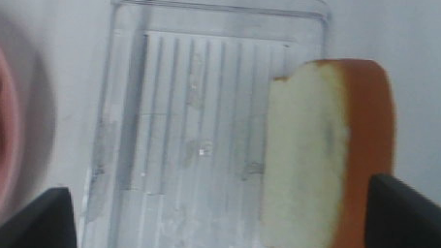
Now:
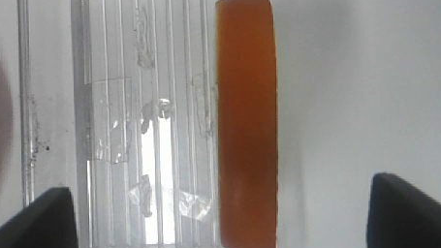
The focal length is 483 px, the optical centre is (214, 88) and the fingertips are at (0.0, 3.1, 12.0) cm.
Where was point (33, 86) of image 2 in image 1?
[105, 111]
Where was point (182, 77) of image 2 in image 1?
[228, 121]
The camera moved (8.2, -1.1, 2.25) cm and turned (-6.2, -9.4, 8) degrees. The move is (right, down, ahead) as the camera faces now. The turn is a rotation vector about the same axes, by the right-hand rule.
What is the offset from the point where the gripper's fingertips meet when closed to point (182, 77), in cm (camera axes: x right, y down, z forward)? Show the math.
Match in image 1: (228, 121)
Lens distortion: small
Corrected for the turn = (228, 121) rotated by (6.2, 9.4, -8) degrees = (309, 61)
Disparity in x = 309 - 182 = 127 px
Pixels from centre = 309 - 214 = 95 px
Depth = (focal length · move right - pixels from centre · move ahead) / disparity = (483 · 8.2 - 95 · 2.25) / 127 = (3960.6 - 213.75) / 127 = 3746.85 / 127 = 29.5 cm
Right of the camera = (x - centre x) · depth / focal length = (182 - 214) · 29.5 / 483 = -2.0 cm
Down from the camera = (y - centre y) · depth / focal length = (77 - 88) · 29.5 / 483 = -0.7 cm
From the fingertips = (right, down, depth) - fingertips = (-2.0, -0.7, 29.5) - (0.0, 3.1, 12.0) = (-2.0, -3.8, 17.5) cm
Between the fingers? no
